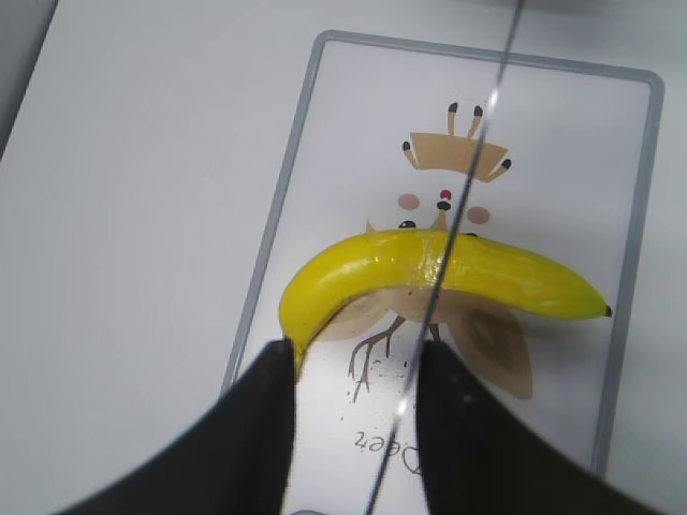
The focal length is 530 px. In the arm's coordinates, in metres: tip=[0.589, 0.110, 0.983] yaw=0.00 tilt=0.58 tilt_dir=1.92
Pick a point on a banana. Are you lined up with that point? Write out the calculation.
Banana: at (429, 267)
Where the gripper would land: (426, 357)
Error right in the picture ~ 0.006 m
Error up in the picture ~ 0.050 m
Picture right, in the arm's axes = (cos(yaw), sin(yaw)) = (cos(0.00), sin(0.00)) = (1.000, 0.000)
Picture up, in the arm's axes = (-sin(yaw), cos(yaw)) = (0.000, 1.000)
Move = error right * picture right + error up * picture up = 0.006 * (1.000, 0.000) + 0.050 * (0.000, 1.000) = (0.006, 0.050) m
New position = tip + move = (0.589, 0.110) + (0.006, 0.050) = (0.595, 0.160) m
Length of the move = sqrt(0.006**2 + 0.050**2) = 0.050 m
Lined up (within 0.02 m)? 0.050 >= 0.02, so no
